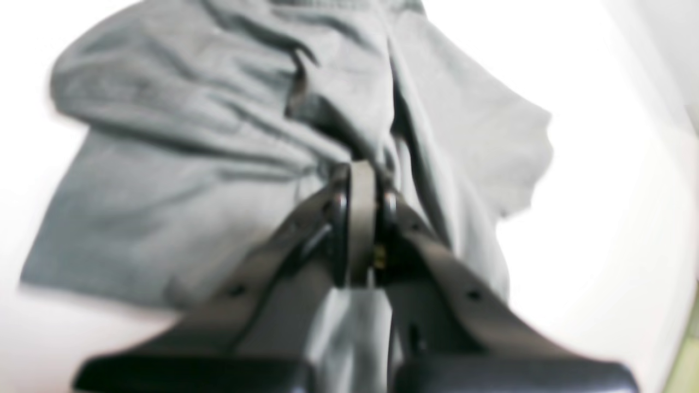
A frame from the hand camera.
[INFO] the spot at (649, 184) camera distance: 0.378 m.
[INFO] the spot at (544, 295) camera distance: 0.290 m.
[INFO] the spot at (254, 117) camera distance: 0.175 m.
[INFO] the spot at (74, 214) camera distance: 0.152 m.
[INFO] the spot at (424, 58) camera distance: 0.225 m.
